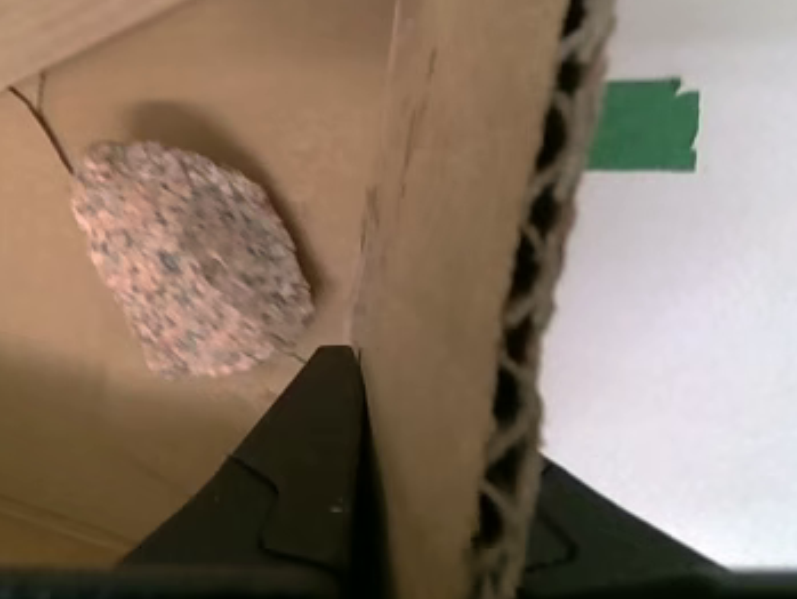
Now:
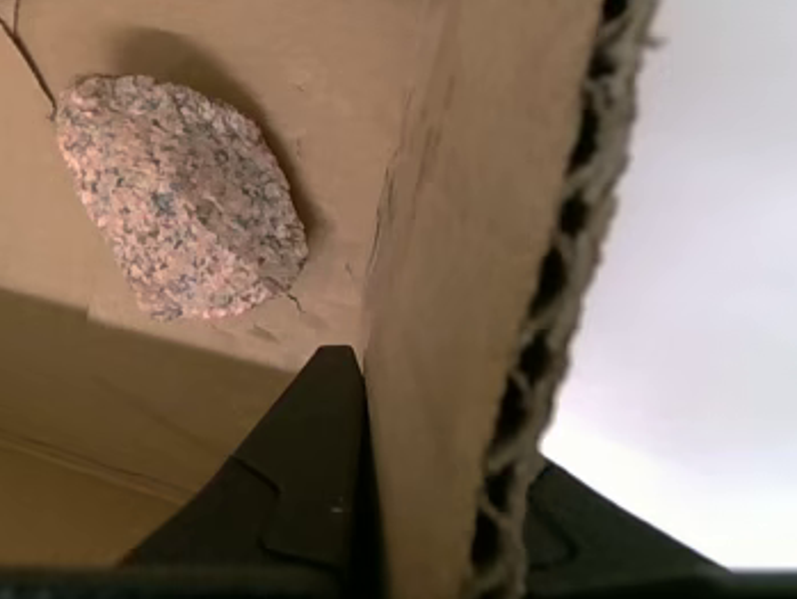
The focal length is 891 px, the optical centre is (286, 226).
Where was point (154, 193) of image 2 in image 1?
[161, 252]
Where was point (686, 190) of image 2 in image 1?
[683, 237]
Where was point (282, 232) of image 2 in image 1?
[286, 290]
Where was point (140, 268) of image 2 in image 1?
[149, 327]
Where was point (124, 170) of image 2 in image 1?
[133, 231]
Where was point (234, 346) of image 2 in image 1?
[244, 409]
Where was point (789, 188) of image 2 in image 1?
[786, 231]
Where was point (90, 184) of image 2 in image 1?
[101, 245]
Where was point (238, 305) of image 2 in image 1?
[243, 361]
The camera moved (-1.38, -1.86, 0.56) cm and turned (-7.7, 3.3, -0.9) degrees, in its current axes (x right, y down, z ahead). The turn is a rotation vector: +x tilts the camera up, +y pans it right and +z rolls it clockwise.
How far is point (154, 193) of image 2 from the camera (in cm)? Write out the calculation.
In image 1: (161, 252)
Lens distortion: small
Without the rotation = (161, 252) rotated by (7.7, -3.3, 0.9) degrees = (108, 129)
Disparity in y = 129 − 193 = -64 px
Pixels from centre = 129 − 226 = -97 px
Depth = (focal length × move down − pixels from centre × move ahead) / disparity = (891 × (-1.86) − (-97) × 0.56) / (-64) = (-1657.26 − (-54.32)) / (-64) = -1602.94 / (-64) = 25.0 cm
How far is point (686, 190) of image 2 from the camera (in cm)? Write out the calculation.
In image 1: (683, 237)
Lens distortion: small
Without the rotation = (683, 237) rotated by (7.7, -3.3, 0.9) degrees = (626, 124)
Disparity in y = 124 − 190 = -66 px
Pixels from centre = 124 − 226 = -102 px
Depth = (focal length × move down − pixels from centre × move ahead) / disparity = (891 × (-1.86) − (-102) × 0.56) / (-66) = (-1657.26 − (-57.12)) / (-66) = -1600.14 / (-66) = 24.2 cm
